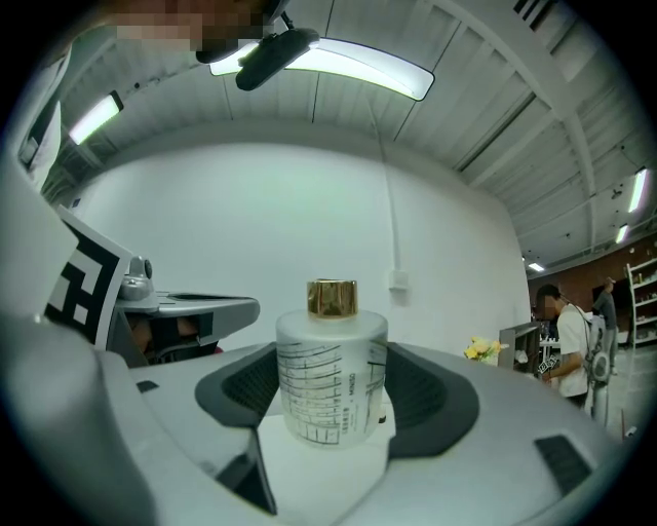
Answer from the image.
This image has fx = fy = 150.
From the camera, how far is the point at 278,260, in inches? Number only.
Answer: 25.6
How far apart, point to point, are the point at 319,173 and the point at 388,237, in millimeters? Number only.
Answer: 539
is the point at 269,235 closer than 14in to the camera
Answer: Nope.
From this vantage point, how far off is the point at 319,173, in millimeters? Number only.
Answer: 817
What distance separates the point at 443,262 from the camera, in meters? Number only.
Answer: 0.815
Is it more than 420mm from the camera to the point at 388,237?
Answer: Yep.
